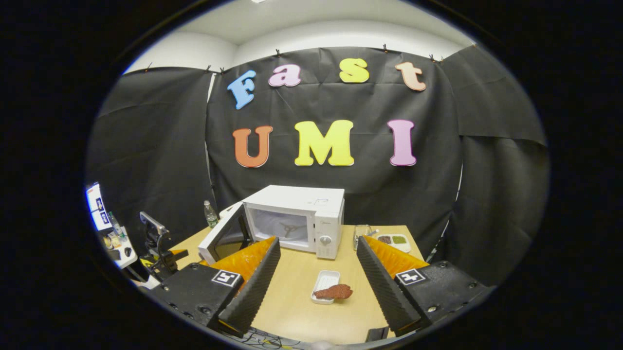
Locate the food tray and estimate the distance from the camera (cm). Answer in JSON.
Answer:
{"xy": [328, 279], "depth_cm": 41.6}

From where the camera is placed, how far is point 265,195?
702mm

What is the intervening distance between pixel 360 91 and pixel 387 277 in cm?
101.8

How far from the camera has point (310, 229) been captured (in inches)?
21.39

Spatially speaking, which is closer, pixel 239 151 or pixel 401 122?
pixel 401 122

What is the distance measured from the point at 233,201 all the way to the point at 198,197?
0.989ft

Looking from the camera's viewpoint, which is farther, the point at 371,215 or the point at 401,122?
the point at 371,215

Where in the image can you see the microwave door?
(221, 239)

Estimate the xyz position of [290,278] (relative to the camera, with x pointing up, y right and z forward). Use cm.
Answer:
(-40.3, -8.3, 43.6)

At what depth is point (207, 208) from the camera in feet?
2.15

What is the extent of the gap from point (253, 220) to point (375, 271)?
0.66 m

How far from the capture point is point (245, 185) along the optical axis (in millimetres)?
1051

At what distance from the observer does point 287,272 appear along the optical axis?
1.532 ft

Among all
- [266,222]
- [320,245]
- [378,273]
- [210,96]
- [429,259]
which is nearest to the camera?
[378,273]

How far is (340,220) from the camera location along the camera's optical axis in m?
0.58

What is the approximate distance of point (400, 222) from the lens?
86.9cm

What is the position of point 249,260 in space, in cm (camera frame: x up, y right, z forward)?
(-7.1, -4.9, 9.5)

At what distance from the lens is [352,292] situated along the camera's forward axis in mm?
348

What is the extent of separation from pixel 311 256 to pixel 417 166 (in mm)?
799
